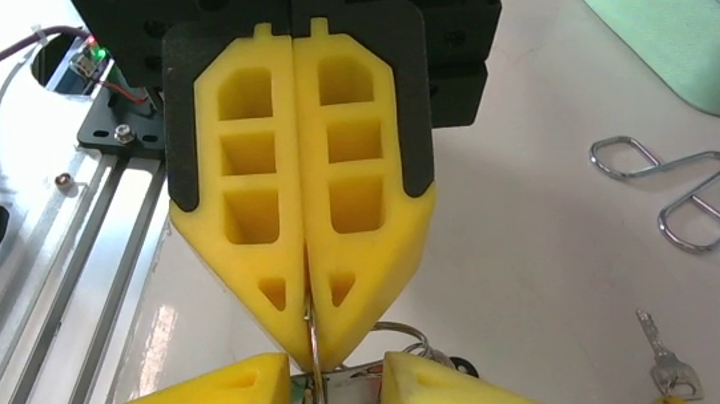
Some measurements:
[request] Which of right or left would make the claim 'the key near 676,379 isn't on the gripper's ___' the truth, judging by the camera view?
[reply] Left
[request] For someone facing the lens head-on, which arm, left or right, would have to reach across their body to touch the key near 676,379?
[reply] Right
